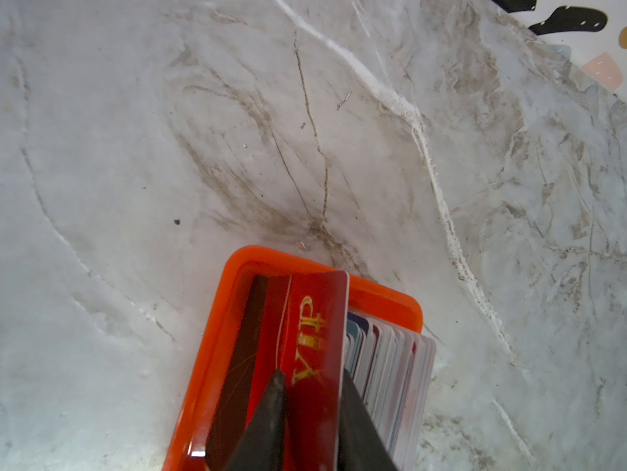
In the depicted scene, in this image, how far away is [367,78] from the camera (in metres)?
0.167

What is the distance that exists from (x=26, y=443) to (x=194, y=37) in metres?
0.187

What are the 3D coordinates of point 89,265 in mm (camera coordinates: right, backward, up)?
(-101, -117, -13)

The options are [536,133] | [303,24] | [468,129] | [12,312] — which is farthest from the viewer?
[536,133]

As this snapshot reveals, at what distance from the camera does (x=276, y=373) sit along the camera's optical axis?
90mm

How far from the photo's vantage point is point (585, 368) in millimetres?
234

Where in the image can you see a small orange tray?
[225, 325]

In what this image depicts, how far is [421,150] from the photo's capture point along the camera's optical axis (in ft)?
0.591

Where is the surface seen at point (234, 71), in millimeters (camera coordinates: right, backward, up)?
(-42, -140, 82)

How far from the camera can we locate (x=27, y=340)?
0.110m

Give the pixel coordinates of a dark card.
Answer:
[249,325]

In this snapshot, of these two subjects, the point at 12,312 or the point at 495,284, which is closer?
the point at 12,312

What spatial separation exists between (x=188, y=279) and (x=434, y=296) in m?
0.154

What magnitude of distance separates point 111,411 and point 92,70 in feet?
0.478

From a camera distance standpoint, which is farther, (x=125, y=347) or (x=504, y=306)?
(x=504, y=306)

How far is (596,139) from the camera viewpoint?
9.75 inches

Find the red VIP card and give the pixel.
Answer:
(315, 325)

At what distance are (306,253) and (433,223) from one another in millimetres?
93

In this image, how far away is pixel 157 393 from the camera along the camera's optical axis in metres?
0.125

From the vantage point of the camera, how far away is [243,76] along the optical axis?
0.142 metres
